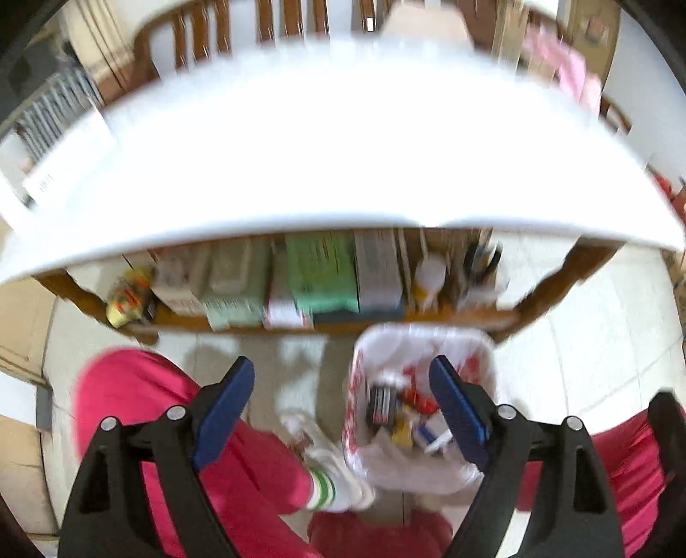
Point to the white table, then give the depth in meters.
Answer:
(343, 162), 0.125 meters

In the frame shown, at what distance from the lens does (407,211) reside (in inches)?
4.31

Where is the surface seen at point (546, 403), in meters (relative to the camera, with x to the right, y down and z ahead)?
(0.544, 0.303, 0.485)

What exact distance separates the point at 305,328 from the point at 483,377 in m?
0.307

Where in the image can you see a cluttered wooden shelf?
(429, 320)

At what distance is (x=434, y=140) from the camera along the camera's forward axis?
131 mm

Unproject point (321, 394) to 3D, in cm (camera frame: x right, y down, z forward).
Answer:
(-4.3, 23.8, 55.8)

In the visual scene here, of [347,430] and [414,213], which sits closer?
[414,213]

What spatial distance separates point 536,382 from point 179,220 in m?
0.773

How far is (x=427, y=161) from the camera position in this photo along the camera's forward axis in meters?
0.123

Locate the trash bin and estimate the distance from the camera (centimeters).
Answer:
(487, 356), 35.8 centimeters

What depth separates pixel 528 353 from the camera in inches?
21.82

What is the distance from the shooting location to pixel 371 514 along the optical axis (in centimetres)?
41.3

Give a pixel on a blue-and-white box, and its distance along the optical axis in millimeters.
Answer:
(431,434), 407 millimeters

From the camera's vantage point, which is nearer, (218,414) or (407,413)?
(218,414)

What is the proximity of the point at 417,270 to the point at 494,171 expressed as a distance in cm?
28.9

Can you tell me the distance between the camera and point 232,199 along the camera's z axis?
0.395 feet

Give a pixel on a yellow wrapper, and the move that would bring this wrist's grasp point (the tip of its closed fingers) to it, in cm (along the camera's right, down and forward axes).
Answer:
(401, 429), offset (11.5, 23.1, 30.7)

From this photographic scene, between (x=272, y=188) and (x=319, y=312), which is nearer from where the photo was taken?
(x=272, y=188)

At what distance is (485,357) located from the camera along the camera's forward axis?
36.2 centimetres

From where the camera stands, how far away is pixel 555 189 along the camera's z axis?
11.2 centimetres

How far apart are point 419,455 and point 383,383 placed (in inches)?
6.95

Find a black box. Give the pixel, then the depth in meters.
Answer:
(380, 406), 0.479 meters
